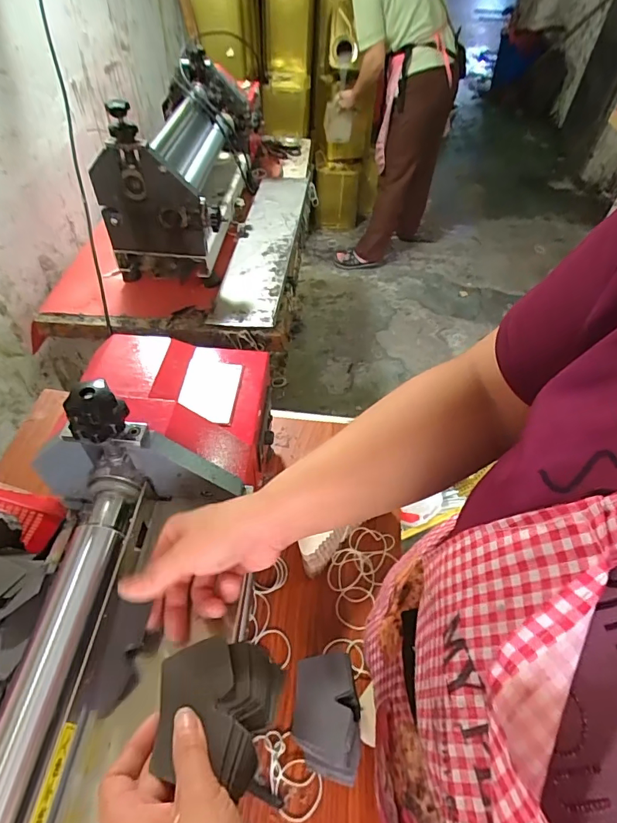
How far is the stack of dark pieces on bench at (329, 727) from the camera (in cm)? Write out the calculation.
Opposite edges: (334, 651), (337, 783)
Real size ≈ 13.7 cm
Size in pixels = √((337 − 334)² + (783 − 651)²) = 132 px
Focal length ≈ 460 px
Depth = focal length × real size / size in pixels = 460 × 13.7 / 132 = 47.7 cm
